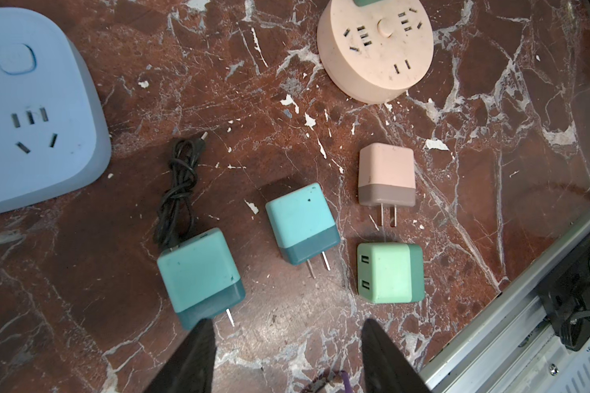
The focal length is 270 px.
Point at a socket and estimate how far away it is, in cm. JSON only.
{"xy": [375, 40], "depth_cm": 22.1}
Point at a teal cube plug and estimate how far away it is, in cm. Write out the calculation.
Position in the image: (391, 269)
Edges: (357, 273), (423, 272)
Size in the image = √((423 - 357)² + (273 - 272)²) = 66 px
True size ≈ 5.0 cm
Depth = focal length × true size / size in the image = 270 × 5.0 / 66 = 20.5 cm
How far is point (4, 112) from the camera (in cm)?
14.1
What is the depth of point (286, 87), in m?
0.225
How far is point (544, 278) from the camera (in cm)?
28.2
